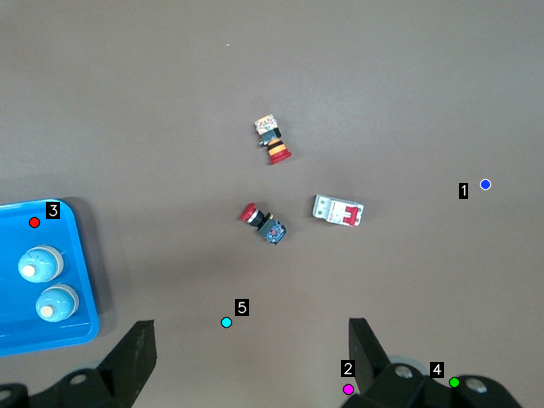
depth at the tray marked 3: 57.2 cm
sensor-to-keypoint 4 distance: 10.0 cm
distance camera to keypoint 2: 64.7 cm
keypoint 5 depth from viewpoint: 61.6 cm
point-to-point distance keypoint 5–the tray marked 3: 38.5 cm
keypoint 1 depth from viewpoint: 59.4 cm
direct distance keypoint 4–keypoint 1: 60.2 cm
